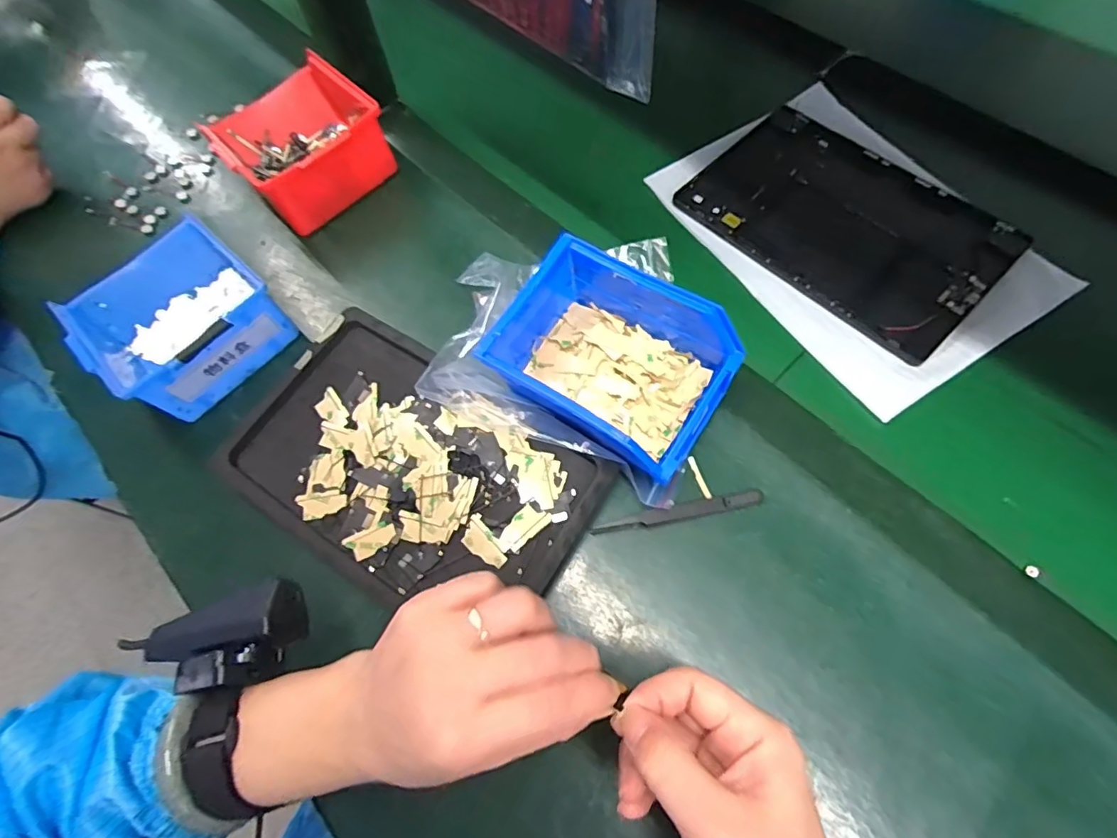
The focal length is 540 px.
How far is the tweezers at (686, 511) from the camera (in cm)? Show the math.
Opposite edges: (591, 530), (763, 495)
True span parallel to the image plane ≈ 11.6 cm
Span in pixels = √((763 - 591)² + (530 - 495)²) = 176 px
Distance from the camera = focal length × true span / span in pixels = 540 × 11.6 / 176 = 35.6 cm
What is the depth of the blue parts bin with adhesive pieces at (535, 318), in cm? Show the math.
Opposite edges: (521, 289), (714, 413)
True span parallel to the image plane ≈ 15.6 cm
Span in pixels = √((714 - 521)² + (413 - 289)²) = 229 px
Distance from the camera = focal length × true span / span in pixels = 540 × 15.6 / 229 = 36.8 cm
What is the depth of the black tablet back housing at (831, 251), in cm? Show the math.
Opposite edges: (733, 144), (976, 306)
True span parallel to the image plane ≈ 23.8 cm
Span in pixels = √((976 - 733)² + (306 - 144)²) = 292 px
Distance from the camera = focal length × true span / span in pixels = 540 × 23.8 / 292 = 44.0 cm
